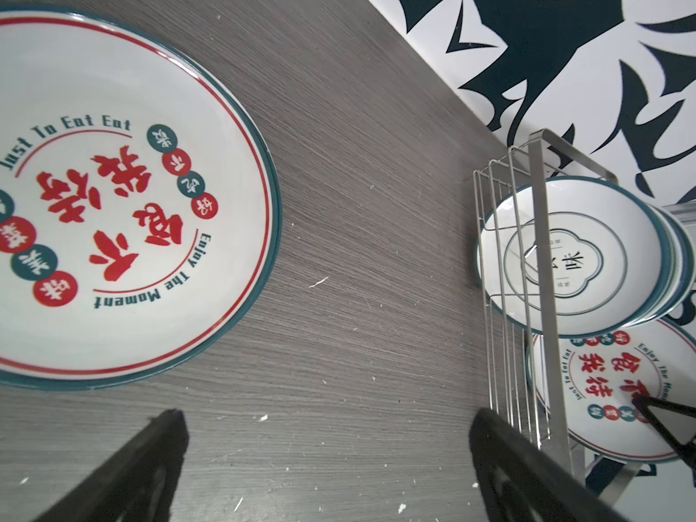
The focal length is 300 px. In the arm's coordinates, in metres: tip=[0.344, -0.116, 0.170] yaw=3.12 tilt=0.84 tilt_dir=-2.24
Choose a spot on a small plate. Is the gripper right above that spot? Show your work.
Small plate: at (607, 233)
Going straight down, the gripper lands at: (202, 363)
Error right in the picture ≈ 0.394 m
Error up in the picture ≈ 0.113 m
Picture right, in the arm's axes = (cos(yaw), sin(yaw)) = (cos(3.12), sin(3.12)) = (-1.000, 0.022)
Picture up, in the arm's axes = (-sin(yaw), cos(yaw)) = (-0.022, -1.000)
Move = error right × picture right + error up × picture up = 0.394 × (-1.000, 0.022) + 0.113 × (-0.022, -1.000) = (-0.396, -0.104) m
Goal = tip + move = (0.344, -0.116) + (-0.396, -0.104) = (-0.052, -0.220) m
Distance to move = √((-0.396)² + (-0.104)²) = 0.409 m
Lined up (within 0.02 m)? 0.409 ≥ 0.02, so no
